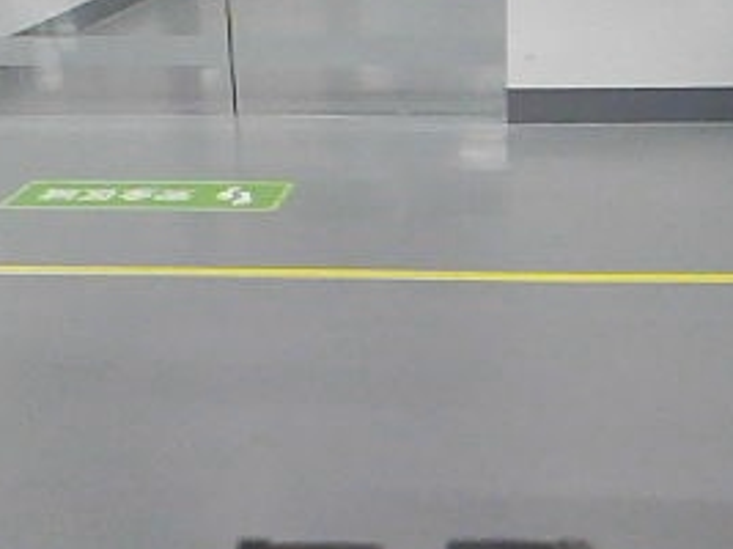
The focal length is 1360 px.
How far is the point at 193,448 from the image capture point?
214.5 cm

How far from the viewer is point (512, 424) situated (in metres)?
2.177

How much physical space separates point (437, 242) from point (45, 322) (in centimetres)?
87.5

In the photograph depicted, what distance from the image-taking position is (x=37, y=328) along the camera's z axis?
267.1 centimetres

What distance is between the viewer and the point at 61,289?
286.7 cm

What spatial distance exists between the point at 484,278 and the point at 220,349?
23.92 inches

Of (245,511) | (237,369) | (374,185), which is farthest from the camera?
(374,185)

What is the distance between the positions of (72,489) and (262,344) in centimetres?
57.6

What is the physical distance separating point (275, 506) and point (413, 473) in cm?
21.4

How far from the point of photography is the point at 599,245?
2978 millimetres

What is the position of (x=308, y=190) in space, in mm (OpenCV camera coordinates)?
(-145, -213, 3484)

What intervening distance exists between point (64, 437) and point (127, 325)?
19.01 inches

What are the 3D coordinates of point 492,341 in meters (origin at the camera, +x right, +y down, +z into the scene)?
(0.233, 0.124, 2.493)

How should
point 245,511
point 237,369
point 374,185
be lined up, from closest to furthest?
point 245,511 → point 237,369 → point 374,185

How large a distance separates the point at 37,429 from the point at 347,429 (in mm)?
504

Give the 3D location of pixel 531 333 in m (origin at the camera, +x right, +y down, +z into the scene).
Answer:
(0.308, 0.110, 2.527)

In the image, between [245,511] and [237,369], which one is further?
[237,369]

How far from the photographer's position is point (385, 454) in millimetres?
2096

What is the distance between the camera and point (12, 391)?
239.5 centimetres

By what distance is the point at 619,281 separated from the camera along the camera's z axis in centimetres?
276.9

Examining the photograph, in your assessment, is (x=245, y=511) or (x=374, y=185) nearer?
(x=245, y=511)

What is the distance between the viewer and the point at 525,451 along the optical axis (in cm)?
208.4
